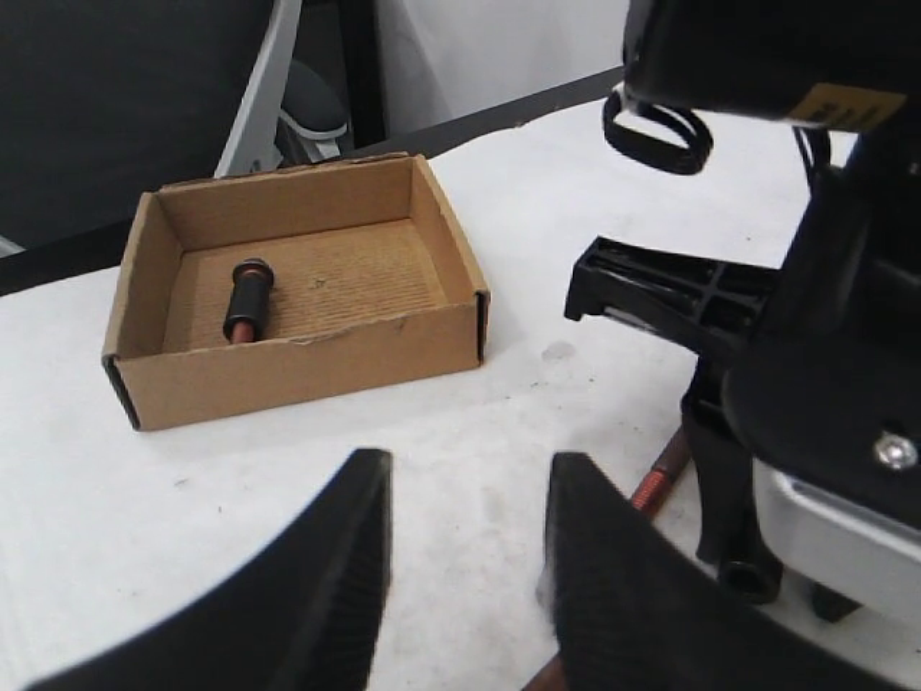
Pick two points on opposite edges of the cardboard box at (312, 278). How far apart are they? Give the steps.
Physical size ≈ 15.4 cm
Opposite edges: (109, 318), (468, 248)
Size in the image = √((468 − 109)² + (318 − 248)²) = 366 px
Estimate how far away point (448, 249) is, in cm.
35.3
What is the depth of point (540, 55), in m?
1.06
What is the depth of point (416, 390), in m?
0.31
